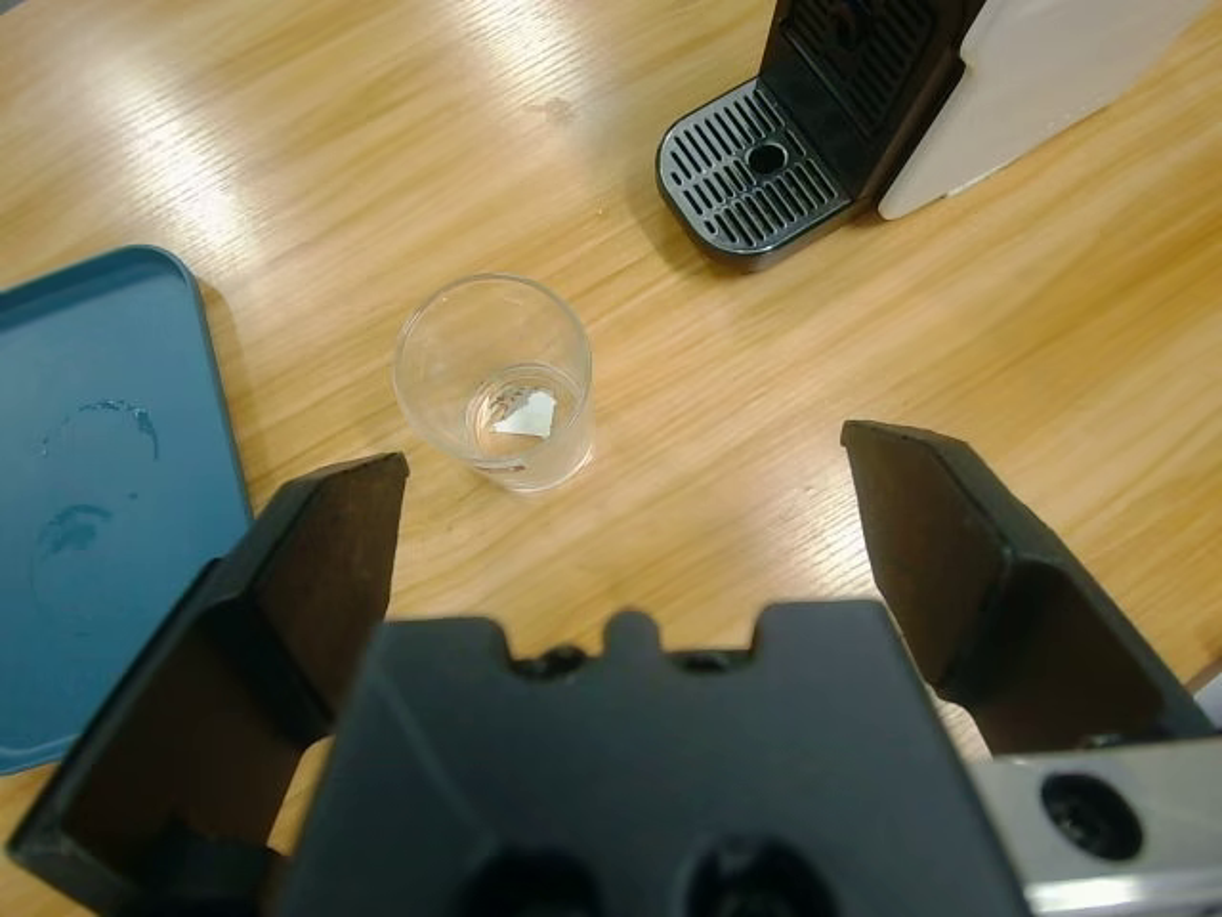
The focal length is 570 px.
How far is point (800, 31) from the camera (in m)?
0.243
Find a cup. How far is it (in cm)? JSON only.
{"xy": [493, 367], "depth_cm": 28.8}
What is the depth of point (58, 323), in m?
0.290
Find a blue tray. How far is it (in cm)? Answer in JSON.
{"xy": [121, 472], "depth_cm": 27.9}
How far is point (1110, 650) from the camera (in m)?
0.064
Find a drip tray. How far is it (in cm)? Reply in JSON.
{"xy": [749, 186], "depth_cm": 27.7}
